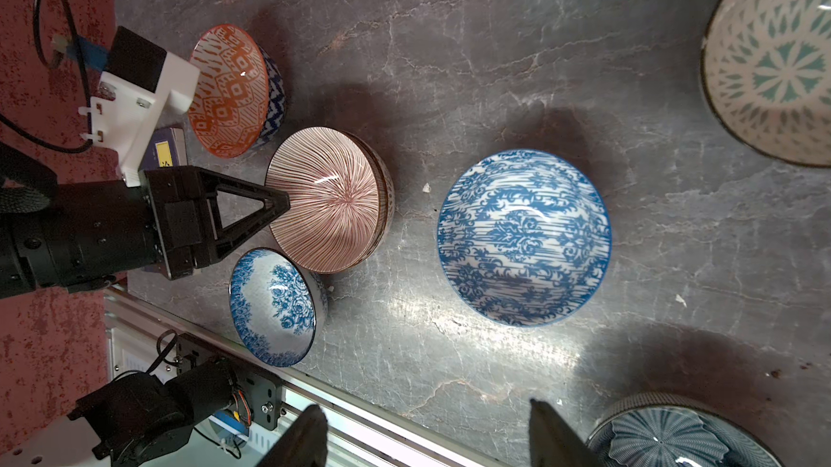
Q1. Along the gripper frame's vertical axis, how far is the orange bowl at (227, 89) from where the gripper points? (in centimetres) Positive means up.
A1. 6.6

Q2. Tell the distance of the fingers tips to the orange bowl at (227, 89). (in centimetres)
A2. 40.2

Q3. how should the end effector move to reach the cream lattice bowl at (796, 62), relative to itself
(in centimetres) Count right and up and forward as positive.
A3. (23.4, 9.1, 16.8)

